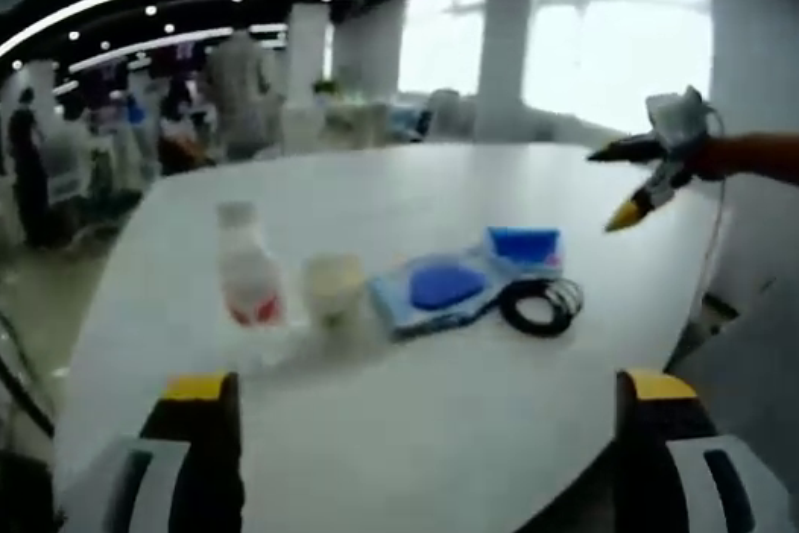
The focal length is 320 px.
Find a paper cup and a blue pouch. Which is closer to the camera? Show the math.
Paper cup: pixel (333, 292), depth: about 29.8 cm
Blue pouch: pixel (444, 289), depth: about 42.5 cm
Compare the depths: 29.8 < 42.5
Closer: paper cup
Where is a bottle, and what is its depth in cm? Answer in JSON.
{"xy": [246, 271], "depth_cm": 24.2}
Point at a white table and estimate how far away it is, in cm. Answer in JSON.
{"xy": [426, 492], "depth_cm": 19.7}
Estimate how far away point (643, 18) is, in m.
1.595
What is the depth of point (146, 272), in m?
0.385
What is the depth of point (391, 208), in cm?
68.4
